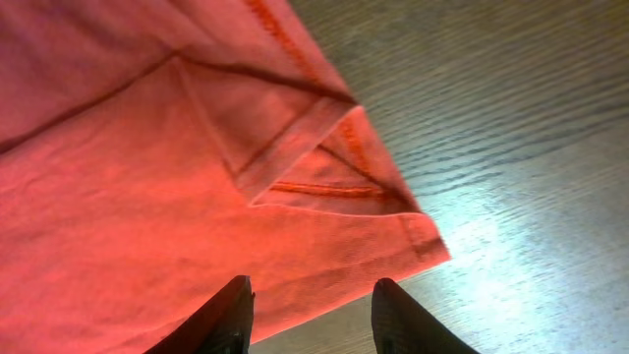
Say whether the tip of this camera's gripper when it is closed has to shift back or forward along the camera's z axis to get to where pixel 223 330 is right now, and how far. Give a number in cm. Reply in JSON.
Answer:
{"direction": "back", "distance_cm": 2.7}

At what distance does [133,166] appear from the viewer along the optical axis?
161 mm

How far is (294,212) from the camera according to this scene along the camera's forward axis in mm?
172

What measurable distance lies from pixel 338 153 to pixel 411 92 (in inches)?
1.80

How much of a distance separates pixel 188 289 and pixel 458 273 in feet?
0.526

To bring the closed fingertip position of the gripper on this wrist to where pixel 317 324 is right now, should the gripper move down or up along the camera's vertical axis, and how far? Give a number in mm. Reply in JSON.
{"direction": "down", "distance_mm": 59}

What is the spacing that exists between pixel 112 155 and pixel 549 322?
27.9cm

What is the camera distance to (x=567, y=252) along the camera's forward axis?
187 mm

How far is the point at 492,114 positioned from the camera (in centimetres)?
15.8

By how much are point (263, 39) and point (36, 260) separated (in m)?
0.174

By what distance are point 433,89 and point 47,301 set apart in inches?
9.66

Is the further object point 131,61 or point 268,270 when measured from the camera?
point 268,270

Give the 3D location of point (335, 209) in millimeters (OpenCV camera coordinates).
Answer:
(13, 18, 172)

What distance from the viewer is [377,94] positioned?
15.4 centimetres

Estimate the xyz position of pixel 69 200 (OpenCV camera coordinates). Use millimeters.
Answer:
(-127, 13, 166)

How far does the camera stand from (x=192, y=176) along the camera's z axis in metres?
0.164

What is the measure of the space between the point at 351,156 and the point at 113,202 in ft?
0.416

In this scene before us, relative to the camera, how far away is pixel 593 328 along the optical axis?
20.8 cm

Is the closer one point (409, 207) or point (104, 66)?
point (104, 66)

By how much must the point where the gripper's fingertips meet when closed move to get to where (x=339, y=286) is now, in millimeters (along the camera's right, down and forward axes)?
(17, 31, 95)

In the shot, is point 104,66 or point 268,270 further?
point 268,270

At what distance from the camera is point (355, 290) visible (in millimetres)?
191

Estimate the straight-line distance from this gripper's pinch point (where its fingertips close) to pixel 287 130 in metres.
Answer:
0.085

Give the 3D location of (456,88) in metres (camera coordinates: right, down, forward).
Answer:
(0.070, -0.042, 0.154)

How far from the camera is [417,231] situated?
17.9cm
